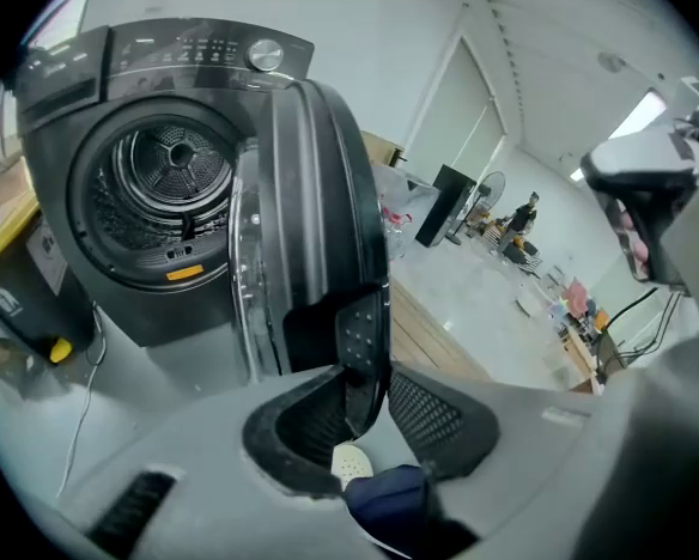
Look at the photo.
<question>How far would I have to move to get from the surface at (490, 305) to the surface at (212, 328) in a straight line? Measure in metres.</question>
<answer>approx 2.38 metres</answer>
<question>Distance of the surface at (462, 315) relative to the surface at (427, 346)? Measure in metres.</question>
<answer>Around 0.69 metres, point to point.</answer>
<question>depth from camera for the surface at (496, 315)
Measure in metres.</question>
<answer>Its depth is about 1.59 metres.</answer>
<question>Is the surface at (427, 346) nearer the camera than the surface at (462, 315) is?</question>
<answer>yes</answer>
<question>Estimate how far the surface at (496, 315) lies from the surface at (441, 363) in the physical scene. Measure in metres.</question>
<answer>Looks like 1.22 metres.</answer>
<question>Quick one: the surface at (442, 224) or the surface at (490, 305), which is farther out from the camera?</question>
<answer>The surface at (442, 224) is further away.</answer>
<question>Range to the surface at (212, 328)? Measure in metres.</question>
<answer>The camera is 0.60 metres from the surface at (212, 328).</answer>
